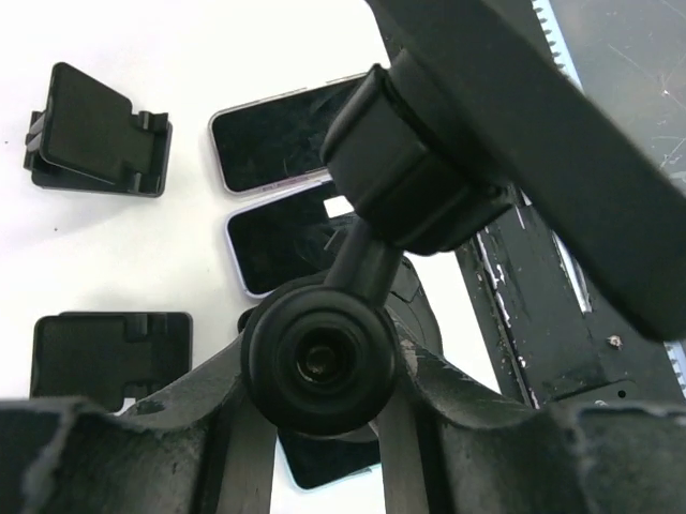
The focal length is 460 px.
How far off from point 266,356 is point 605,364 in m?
0.371

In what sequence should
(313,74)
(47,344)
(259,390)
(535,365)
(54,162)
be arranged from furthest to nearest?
(313,74) → (535,365) → (54,162) → (47,344) → (259,390)

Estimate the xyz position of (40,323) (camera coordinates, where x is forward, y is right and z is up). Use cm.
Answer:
(27.3, -18.2, -4.0)

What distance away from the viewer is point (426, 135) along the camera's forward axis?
0.084m

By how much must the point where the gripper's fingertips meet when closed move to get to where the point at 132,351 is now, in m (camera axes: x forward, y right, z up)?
(0.184, -0.149, -0.050)

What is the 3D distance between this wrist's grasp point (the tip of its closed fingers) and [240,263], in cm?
24.1

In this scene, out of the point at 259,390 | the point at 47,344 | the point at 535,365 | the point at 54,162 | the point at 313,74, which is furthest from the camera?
the point at 313,74

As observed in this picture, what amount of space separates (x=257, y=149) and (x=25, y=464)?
37.3cm

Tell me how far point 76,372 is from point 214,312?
0.115m

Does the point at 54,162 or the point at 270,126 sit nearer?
the point at 54,162

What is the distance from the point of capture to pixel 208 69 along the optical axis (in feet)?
1.320

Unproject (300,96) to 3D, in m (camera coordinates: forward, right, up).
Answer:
(0.391, -0.036, 0.135)

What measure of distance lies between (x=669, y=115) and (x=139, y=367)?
1.552 ft

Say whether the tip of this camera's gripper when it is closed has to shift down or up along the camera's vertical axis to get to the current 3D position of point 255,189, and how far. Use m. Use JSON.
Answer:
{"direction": "up", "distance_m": 0.076}

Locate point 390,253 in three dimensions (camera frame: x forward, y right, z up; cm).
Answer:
(10.0, 1.0, 0.1)

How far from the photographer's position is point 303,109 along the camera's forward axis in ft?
1.277

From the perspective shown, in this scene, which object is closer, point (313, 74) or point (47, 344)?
point (47, 344)

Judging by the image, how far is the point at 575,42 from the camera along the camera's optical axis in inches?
15.74

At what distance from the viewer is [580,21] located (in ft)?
1.317

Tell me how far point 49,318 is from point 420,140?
0.279 meters

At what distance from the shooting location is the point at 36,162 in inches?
14.68

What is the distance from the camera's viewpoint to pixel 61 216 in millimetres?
392

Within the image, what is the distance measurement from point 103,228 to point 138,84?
131mm

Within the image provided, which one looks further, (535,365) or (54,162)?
(535,365)

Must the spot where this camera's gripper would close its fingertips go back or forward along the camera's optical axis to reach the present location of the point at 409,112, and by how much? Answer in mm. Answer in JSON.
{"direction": "back", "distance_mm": 64}

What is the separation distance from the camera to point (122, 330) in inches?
12.83

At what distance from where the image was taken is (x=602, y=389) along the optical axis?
0.367 m
